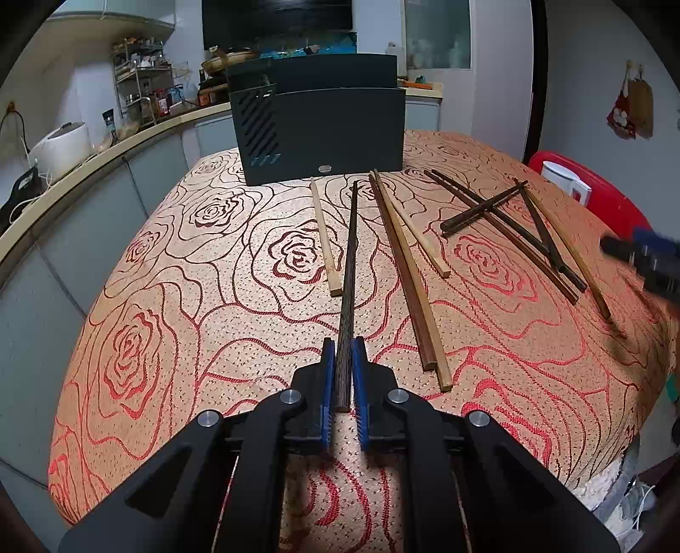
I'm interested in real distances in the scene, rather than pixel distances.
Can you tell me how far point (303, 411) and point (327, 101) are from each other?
0.299m

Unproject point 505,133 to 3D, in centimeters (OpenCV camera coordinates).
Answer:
(68.3, -61.0, 78.6)

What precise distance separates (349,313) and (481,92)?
3.415 feet

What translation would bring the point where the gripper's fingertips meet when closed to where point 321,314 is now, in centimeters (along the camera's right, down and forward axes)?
(-1.0, -1.6, 2.0)

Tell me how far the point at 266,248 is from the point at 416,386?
5.90 inches

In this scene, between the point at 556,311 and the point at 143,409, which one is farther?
the point at 556,311

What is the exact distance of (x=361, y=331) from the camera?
0.140m

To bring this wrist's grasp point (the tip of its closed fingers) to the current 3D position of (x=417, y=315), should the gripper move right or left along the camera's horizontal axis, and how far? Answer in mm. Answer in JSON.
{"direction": "right", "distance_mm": 44}

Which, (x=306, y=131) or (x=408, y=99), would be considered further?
(x=408, y=99)

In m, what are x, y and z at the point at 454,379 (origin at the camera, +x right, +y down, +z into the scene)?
(0.057, 0.048, 0.115)

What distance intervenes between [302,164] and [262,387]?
0.880ft

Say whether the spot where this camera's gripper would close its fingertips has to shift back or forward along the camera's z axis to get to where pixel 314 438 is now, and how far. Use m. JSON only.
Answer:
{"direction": "back", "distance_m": 0.070}

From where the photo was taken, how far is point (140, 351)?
0.130 meters

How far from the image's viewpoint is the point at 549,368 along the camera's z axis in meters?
0.109

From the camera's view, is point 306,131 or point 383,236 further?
point 306,131

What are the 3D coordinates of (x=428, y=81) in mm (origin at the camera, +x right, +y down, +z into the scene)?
(447, -1006, 974)

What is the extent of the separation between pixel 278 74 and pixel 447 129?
1.000 metres

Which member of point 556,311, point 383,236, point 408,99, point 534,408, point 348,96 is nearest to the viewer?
point 534,408

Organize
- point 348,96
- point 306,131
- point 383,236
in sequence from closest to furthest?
point 383,236 → point 348,96 → point 306,131

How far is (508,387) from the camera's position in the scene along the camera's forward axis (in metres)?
0.107

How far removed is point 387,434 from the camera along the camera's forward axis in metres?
0.063

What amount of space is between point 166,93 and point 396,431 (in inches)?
68.61

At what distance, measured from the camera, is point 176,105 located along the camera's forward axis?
3.120ft

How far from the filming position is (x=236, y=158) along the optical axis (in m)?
0.430

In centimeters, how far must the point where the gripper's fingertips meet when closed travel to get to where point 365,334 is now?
1.8

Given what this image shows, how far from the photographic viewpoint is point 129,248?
225 millimetres

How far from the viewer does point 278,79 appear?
24.7cm
